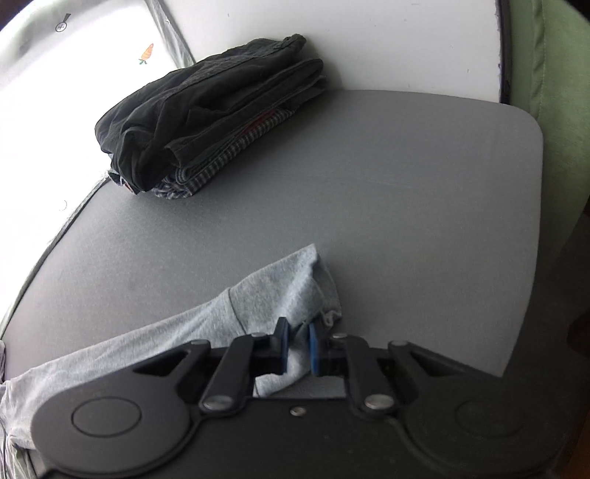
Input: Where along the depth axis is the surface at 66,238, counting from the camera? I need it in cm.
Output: 46.1 cm
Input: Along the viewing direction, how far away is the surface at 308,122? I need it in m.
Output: 0.367 m
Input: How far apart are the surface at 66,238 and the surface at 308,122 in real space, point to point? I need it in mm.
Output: 574 mm
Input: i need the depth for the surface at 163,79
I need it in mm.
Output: 333 mm
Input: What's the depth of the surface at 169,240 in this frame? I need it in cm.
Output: 30.3 cm
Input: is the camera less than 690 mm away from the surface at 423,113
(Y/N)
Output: Y
